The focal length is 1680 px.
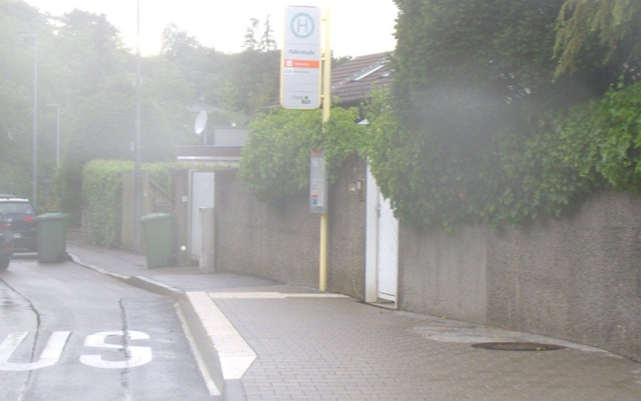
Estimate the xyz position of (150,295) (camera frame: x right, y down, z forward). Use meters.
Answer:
(-2.43, 1.35, 24.01)

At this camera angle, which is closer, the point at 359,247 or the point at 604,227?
the point at 604,227

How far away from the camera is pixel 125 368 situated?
1374cm

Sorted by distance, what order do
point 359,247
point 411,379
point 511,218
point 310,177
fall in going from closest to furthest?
point 411,379 → point 511,218 → point 359,247 → point 310,177

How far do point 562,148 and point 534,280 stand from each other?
1.73 metres

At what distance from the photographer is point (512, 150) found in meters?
15.5

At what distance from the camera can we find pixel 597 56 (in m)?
13.8

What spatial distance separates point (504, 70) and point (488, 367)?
3.07 metres

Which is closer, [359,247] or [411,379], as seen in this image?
[411,379]

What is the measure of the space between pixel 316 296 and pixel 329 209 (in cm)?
157

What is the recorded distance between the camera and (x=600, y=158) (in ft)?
43.7

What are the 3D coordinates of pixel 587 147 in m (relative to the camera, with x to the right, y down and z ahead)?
(2.13, -0.42, 13.43)

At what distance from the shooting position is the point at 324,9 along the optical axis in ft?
70.8

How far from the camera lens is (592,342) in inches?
552

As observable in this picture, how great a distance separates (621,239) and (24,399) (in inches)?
193

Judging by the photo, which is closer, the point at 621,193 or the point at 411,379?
the point at 411,379

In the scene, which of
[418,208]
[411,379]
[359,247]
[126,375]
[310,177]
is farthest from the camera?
[310,177]

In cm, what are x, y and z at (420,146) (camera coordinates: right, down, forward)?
(102, -55, 1716)

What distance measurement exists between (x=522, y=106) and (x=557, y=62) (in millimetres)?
2191

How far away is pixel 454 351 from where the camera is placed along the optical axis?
13.5 metres

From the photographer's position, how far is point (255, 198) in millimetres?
27415

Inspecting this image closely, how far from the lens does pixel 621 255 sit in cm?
1356

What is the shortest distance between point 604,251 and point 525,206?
4.72 ft
